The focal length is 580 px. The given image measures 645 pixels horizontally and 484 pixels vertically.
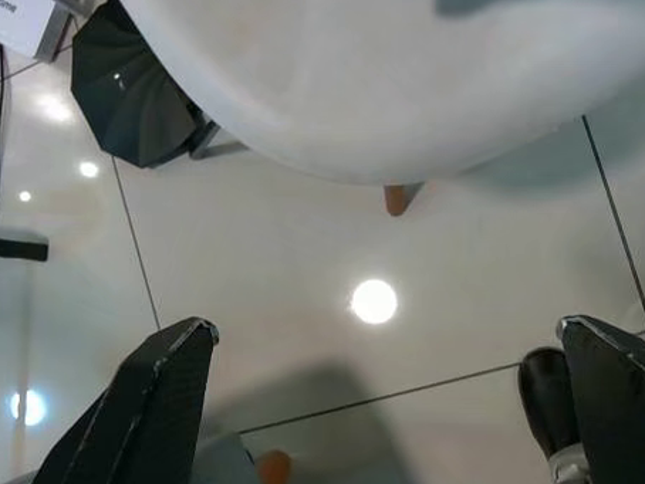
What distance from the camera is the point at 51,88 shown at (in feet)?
3.013

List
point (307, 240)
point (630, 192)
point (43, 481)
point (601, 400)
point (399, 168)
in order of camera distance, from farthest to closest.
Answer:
point (307, 240) → point (630, 192) → point (399, 168) → point (601, 400) → point (43, 481)

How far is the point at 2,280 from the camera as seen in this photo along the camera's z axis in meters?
0.947

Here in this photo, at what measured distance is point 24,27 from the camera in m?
0.861

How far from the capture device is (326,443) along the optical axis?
808mm

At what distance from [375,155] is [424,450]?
0.560 m

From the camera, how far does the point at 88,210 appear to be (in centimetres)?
89.2

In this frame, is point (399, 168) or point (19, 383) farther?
point (19, 383)

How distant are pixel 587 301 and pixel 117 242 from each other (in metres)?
0.666

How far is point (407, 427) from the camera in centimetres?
76.5

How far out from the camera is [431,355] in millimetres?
753

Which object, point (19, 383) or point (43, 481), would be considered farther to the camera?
point (19, 383)

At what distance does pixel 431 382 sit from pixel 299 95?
532 mm

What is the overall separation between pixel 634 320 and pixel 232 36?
0.570 m

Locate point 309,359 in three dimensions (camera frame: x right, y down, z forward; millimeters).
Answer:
(-19, 168, 819)

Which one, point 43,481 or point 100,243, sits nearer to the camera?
point 43,481

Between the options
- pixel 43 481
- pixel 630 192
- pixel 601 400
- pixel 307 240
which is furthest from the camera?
pixel 307 240

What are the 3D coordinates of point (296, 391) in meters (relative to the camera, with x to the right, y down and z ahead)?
(-0.038, 0.214, 0.821)

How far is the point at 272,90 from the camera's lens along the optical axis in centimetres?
32.0

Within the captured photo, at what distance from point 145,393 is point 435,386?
2.346 ft

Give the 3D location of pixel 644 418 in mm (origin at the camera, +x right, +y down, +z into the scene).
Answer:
(45, 25, 78)

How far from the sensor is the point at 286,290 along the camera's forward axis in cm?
83.5

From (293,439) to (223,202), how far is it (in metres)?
0.359
